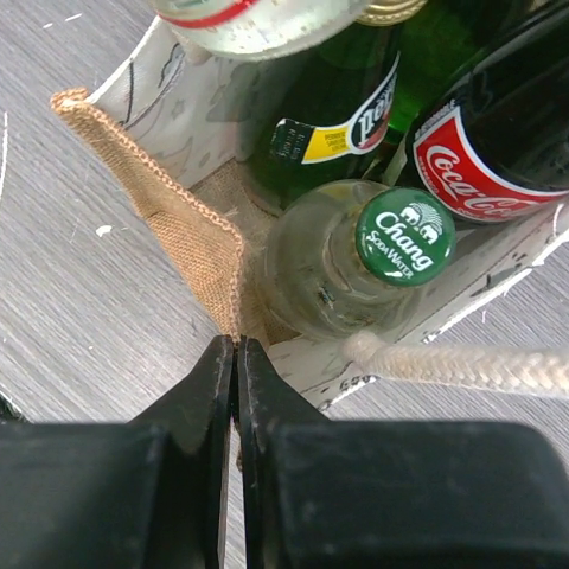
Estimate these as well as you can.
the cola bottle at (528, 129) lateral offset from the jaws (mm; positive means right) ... 87
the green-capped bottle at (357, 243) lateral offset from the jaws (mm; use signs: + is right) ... 34
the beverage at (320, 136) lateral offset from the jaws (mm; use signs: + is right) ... 32
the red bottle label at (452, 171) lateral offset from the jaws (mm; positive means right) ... 79
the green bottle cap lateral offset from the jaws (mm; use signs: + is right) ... 45
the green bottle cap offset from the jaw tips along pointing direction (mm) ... 8
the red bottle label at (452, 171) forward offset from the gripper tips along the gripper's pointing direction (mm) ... 59
